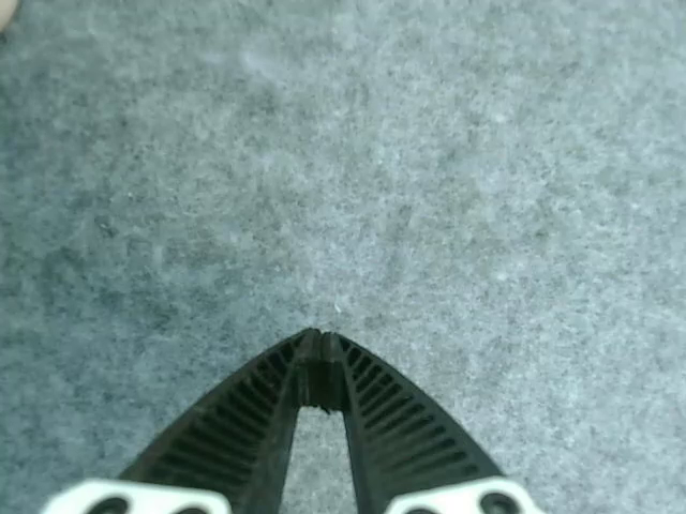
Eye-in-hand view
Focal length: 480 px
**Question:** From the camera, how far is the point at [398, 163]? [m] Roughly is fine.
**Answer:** I'd estimate 0.14 m.

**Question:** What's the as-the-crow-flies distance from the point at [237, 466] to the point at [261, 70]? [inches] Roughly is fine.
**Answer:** About 4 in.

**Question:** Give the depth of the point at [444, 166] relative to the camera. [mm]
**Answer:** Estimated at 144 mm.

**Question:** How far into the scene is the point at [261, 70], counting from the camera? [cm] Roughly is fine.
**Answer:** Close to 14 cm.

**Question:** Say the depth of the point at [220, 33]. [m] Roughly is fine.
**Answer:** About 0.14 m from the camera.

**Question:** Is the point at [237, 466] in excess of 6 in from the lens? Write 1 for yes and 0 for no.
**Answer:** 0

